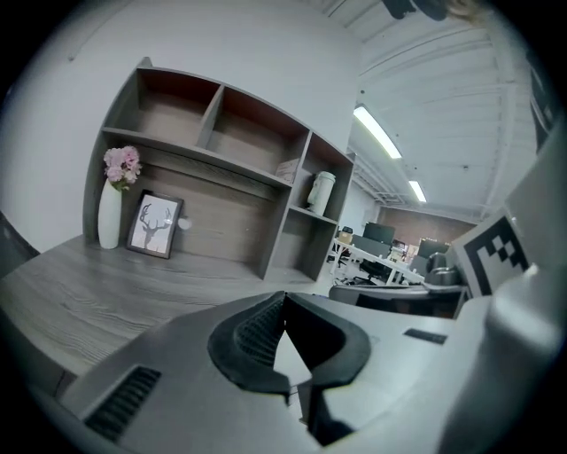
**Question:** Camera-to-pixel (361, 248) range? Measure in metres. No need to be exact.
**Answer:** 2.32

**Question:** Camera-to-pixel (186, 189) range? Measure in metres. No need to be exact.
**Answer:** 0.39

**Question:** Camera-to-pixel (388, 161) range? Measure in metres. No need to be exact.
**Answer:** 2.38

